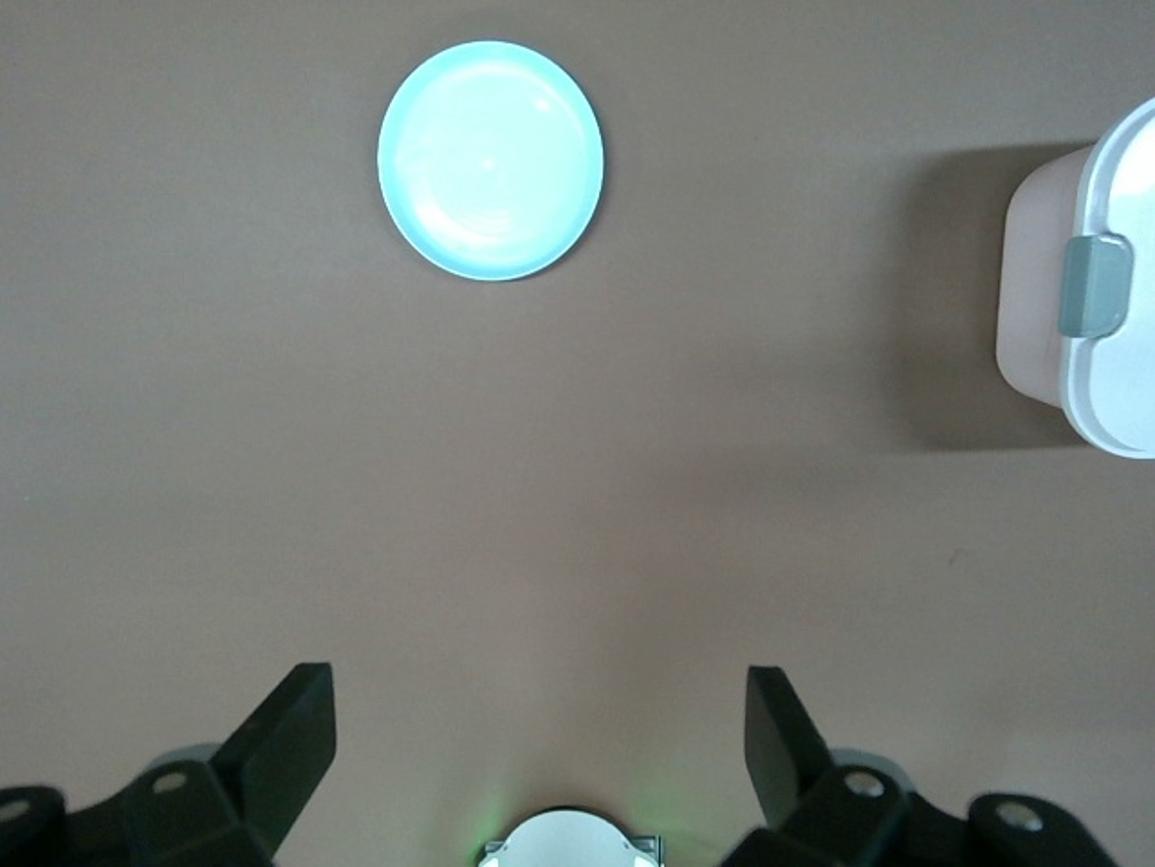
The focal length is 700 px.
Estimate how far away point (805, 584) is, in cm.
66.4
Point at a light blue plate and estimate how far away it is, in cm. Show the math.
Location: (491, 161)
Edges: (490, 42), (490, 279)
Size in pixels = 279 - 42 = 237 px
Real size ≈ 18.5 cm
Distance = focal length × real size / size in pixels = 700 × 18.5 / 237 = 54.6 cm
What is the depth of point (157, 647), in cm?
69.3
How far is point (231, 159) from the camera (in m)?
0.590
